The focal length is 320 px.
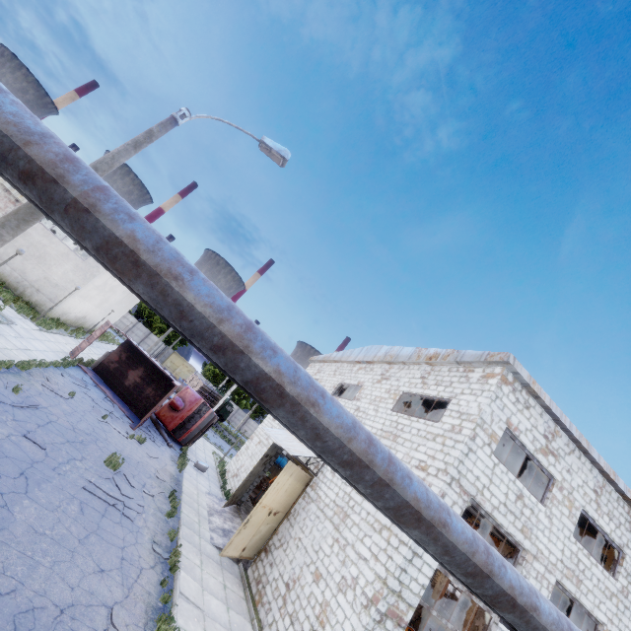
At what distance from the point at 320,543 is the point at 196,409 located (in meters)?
14.8

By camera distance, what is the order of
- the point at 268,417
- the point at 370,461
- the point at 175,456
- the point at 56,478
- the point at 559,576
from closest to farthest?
1. the point at 370,461
2. the point at 56,478
3. the point at 559,576
4. the point at 175,456
5. the point at 268,417

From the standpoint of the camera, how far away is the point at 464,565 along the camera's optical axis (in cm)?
380

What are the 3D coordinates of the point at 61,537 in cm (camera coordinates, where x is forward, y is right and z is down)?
(715, -576, 504)

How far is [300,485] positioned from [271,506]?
5.36ft

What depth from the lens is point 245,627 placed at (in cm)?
942

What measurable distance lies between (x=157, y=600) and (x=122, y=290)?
30.7 meters

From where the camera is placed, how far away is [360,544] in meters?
9.64

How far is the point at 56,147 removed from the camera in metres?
2.83

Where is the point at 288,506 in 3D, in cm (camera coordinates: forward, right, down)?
(1358, -117, 821)

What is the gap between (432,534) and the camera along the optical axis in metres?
3.69

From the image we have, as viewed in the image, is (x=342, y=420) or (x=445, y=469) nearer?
(x=342, y=420)

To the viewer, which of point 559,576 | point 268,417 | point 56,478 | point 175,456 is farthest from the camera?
point 268,417

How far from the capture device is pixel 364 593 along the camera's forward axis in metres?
8.41

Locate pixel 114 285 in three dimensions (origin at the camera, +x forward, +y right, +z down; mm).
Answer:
(29484, -18750, -2810)

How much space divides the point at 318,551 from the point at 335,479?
266 centimetres

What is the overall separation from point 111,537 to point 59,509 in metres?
1.55

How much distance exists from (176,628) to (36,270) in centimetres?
2650

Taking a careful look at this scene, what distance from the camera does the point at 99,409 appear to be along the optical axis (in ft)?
51.4

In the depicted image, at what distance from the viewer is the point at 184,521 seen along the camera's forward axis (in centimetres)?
1248

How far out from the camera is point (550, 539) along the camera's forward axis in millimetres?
10297

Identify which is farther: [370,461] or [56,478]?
[56,478]

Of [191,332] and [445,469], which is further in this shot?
[445,469]
